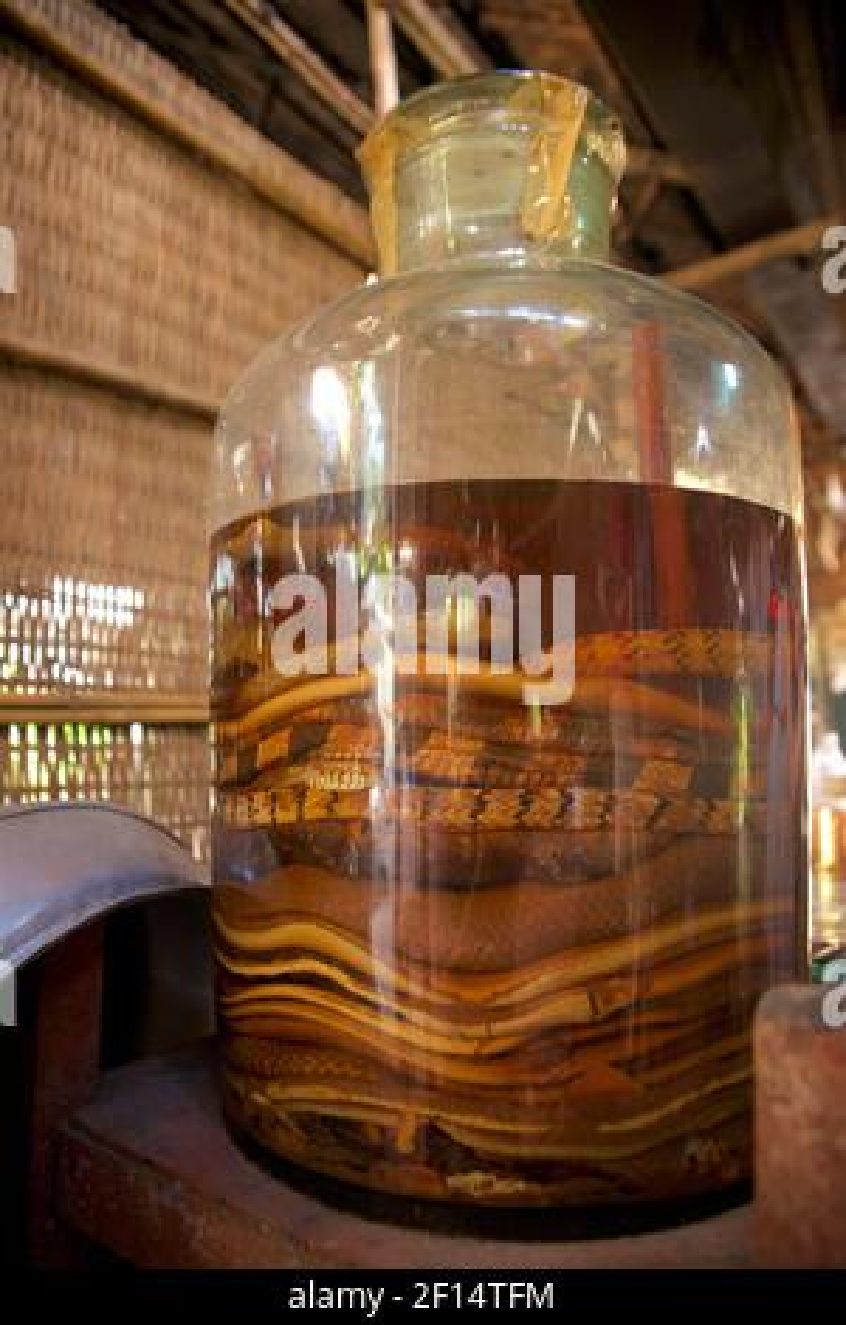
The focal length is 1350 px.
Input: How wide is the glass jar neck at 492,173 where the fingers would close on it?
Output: Just about 120 millimeters.
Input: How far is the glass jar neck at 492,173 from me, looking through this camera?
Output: About 631 millimeters.
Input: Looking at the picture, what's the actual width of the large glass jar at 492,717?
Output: Looks like 245 millimeters.
